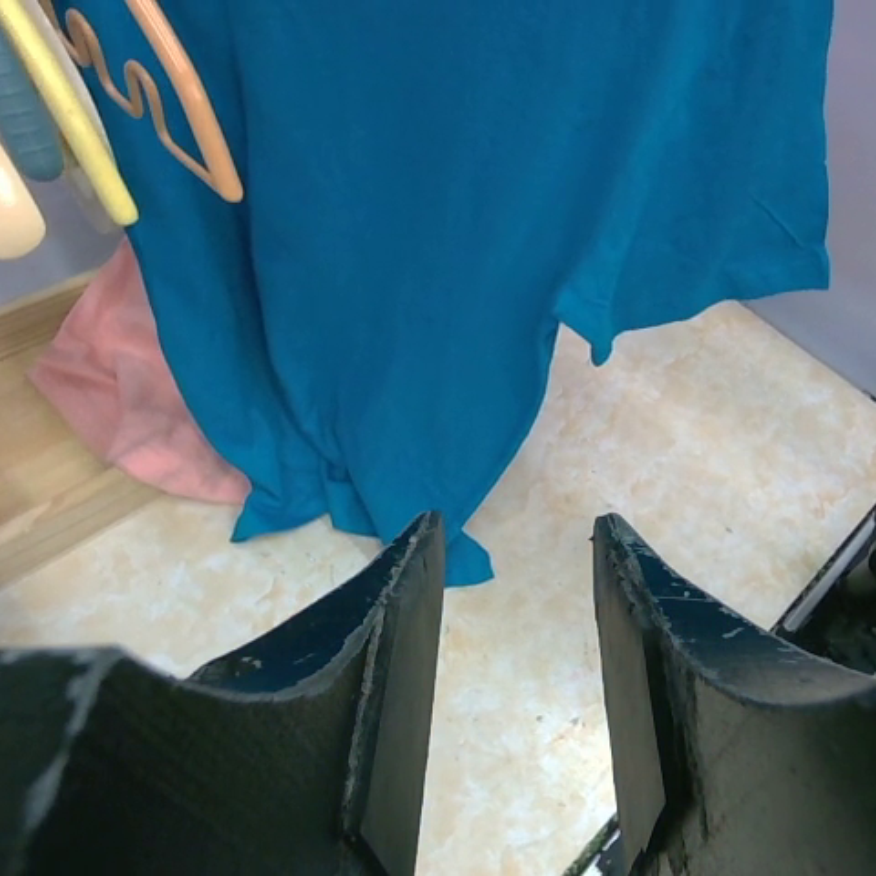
<question>distance left right from fingers to the t-shirt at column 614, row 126 in centimetres? Leave out the unit. Use signs: + is right.</question>
<answer>4.1</answer>
<question>How far ahead of the fingertips is the t-shirt, measured along the gripper's pointing direction in centimetres? Leave out the unit.</question>
<answer>23.7</answer>
